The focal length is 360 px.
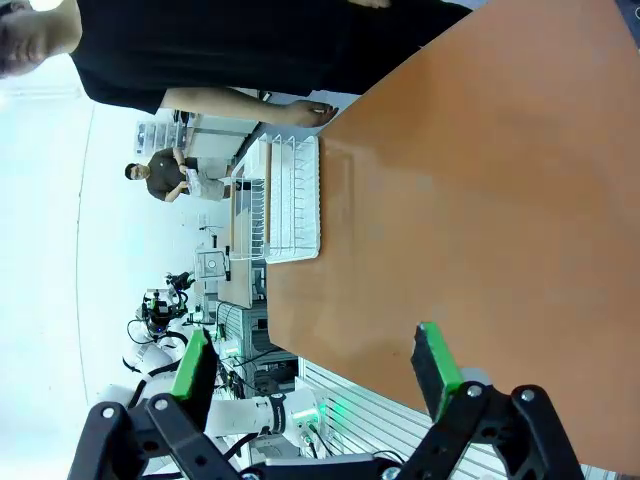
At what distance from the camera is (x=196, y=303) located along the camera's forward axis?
4087 mm

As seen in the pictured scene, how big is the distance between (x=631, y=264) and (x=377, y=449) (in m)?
0.72

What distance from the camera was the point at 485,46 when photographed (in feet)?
1.37

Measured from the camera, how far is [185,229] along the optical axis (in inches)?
211.85

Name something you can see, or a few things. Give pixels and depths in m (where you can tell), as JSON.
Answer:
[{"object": "rack", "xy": [290, 201]}, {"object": "table", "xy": [480, 201], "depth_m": 0.447}]

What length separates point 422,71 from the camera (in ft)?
1.79

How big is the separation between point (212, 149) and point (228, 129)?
670 millimetres

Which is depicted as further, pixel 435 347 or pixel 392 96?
pixel 392 96

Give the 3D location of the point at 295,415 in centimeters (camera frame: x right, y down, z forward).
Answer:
(-7.7, 51.9, 103.4)

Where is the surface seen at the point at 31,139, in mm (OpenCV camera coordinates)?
(-4523, -1681, 4190)

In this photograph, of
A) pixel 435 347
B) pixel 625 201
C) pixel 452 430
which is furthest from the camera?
pixel 625 201

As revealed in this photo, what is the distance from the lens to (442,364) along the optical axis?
11.1 cm

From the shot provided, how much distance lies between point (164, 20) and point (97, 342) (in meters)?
5.47

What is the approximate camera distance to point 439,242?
520 millimetres

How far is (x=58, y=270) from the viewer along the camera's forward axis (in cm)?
447.9

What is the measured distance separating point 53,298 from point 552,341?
236.35 inches

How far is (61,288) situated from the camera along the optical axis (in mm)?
4499

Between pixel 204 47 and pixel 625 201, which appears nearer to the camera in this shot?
pixel 625 201
